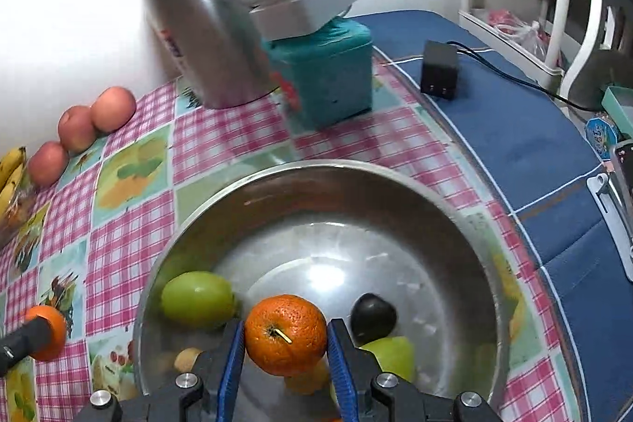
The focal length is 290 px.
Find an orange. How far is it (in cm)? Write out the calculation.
Position in the image: (277, 319)
Edges: (282, 294), (288, 376)
Apparent span = sqrt((288 - 282)^2 + (376 - 294)^2) = 82 px
Actual span ≈ 3.5 cm
Depth = focal length * actual span / apparent span = 290 * 3.5 / 82 = 12.4 cm
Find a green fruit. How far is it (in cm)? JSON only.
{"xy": [199, 300], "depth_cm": 17.2}
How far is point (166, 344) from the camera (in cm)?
18.6
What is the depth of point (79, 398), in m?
0.202
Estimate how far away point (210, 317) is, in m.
0.175
